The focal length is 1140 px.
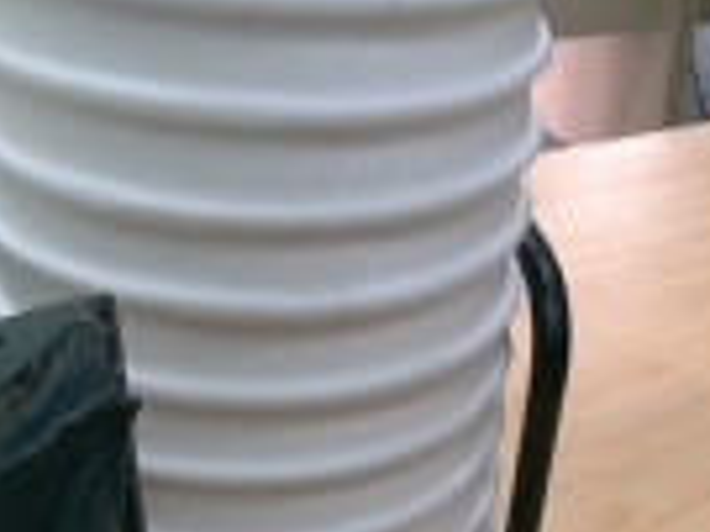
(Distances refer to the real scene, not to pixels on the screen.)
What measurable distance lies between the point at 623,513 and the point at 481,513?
0.138 meters

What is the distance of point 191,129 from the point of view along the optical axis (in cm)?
14.7

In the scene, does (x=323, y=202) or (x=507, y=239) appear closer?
(x=323, y=202)

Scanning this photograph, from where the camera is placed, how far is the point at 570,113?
7.568 feet

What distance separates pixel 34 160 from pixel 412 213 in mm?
50

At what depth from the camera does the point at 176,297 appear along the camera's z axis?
0.511ft

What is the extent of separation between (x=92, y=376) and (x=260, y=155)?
2.45 inches

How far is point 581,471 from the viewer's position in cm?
34.6

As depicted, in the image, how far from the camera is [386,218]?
0.154 meters

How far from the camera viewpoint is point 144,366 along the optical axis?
163 mm

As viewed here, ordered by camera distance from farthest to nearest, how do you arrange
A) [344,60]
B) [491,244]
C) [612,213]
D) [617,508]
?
[612,213], [617,508], [491,244], [344,60]

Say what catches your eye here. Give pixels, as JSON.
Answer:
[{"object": "black wire holder", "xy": [539, 460]}]

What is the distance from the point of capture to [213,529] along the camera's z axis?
17.5cm

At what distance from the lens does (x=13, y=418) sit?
8.1 cm

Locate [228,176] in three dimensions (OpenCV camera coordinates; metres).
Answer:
(-0.015, -0.011, 0.149)

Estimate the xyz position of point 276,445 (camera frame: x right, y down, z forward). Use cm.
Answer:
(-1.1, 2.6, 16.9)

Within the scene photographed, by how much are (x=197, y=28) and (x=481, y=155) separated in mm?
44

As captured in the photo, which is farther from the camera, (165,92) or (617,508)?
(617,508)
